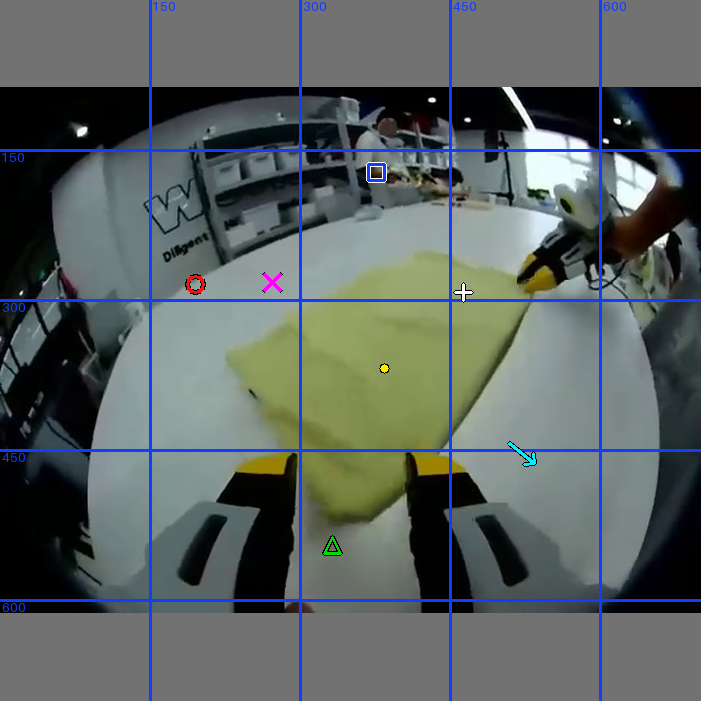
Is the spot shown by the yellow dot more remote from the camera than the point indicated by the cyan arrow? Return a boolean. true
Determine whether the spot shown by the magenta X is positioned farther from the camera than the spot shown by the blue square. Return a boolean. false
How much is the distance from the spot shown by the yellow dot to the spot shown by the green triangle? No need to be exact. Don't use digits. fourteen centimetres
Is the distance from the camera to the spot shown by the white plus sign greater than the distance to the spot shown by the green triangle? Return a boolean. true
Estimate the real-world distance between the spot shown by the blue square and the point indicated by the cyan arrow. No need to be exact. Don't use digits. one hundred sixty-seven centimetres
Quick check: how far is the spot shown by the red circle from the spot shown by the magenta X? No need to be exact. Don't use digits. forty-eight centimetres
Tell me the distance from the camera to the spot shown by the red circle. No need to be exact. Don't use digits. sixty-seven centimetres
